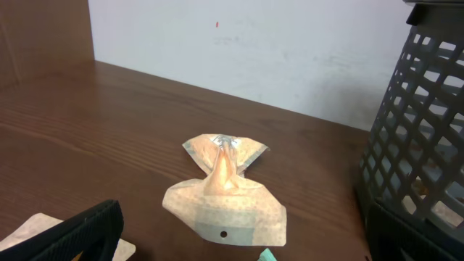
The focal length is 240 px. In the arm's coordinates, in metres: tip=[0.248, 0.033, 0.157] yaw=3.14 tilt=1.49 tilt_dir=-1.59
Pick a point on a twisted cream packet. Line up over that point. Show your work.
Twisted cream packet: pixel (225, 205)
Going straight down, the gripper lands: below the image
Error right in the image ≈ 0.014 m
Error up in the image ≈ 0.118 m
Image right, in the arm's axes = (cos(yaw), sin(yaw)) = (cos(3.14), sin(3.14)) = (-1.000, 0.002)
Image up, in the arm's axes = (-sin(yaw), cos(yaw)) = (-0.002, -1.000)
Move = error right × image right + error up × image up = 0.014 × (-1.000, 0.002) + 0.118 × (-0.002, -1.000) = (-0.014, -0.118) m
New position = tip + move = (0.248, 0.033) + (-0.014, -0.118) = (0.234, -0.085) m
Distance to move = √((-0.014)² + (-0.118)²) = 0.119 m
Already lined up (within 0.02 m)? 0.119 ≥ 0.02, so no
